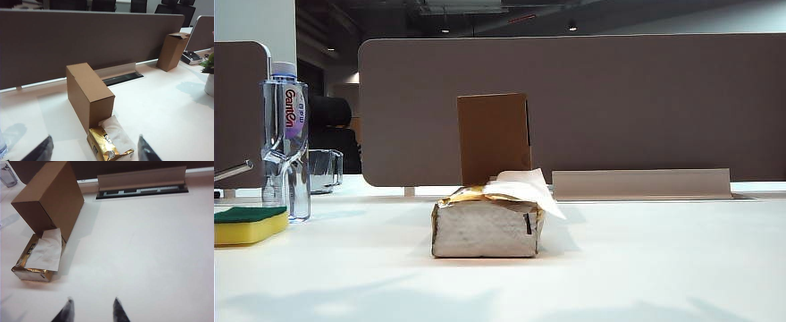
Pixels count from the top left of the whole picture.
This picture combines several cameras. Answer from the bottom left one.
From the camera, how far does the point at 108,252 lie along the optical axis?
18.58 inches

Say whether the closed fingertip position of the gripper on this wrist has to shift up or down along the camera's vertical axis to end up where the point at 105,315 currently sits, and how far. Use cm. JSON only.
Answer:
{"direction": "down", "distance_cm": 13.5}

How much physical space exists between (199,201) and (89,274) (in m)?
0.467

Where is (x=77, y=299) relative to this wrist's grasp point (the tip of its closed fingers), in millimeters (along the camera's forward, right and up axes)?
(295, -71, -113)

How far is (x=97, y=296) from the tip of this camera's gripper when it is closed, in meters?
0.310

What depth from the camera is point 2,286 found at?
453 mm

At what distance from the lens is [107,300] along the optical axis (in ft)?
1.238

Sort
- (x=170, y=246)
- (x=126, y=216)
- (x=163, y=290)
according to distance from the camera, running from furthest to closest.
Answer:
(x=126, y=216)
(x=170, y=246)
(x=163, y=290)

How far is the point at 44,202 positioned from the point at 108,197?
318mm

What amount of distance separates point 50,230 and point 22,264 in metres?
0.123

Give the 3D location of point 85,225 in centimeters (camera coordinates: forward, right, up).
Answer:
(56.9, -8.9, 5.8)

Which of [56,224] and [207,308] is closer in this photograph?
[207,308]

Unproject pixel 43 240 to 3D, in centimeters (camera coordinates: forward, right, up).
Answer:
(45.9, -19.8, 0.2)

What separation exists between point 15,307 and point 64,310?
1.363 ft

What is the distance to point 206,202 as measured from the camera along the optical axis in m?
0.544

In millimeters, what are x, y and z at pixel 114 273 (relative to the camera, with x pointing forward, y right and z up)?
(421, 16, -91)

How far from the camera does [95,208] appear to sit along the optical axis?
62.6 centimetres

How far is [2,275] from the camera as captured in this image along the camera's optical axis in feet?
1.577

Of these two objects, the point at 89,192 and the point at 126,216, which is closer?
the point at 126,216

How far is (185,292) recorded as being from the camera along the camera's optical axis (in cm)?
36.1

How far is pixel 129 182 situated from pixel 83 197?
219 mm

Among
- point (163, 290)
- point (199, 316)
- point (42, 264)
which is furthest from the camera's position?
point (42, 264)

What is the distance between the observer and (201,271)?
0.387 m

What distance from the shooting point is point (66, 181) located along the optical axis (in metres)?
0.519

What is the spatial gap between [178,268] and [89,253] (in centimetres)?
26.0

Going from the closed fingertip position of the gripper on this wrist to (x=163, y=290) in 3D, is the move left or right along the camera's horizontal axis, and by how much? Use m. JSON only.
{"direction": "right", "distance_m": 0.142}

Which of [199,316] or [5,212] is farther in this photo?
[5,212]
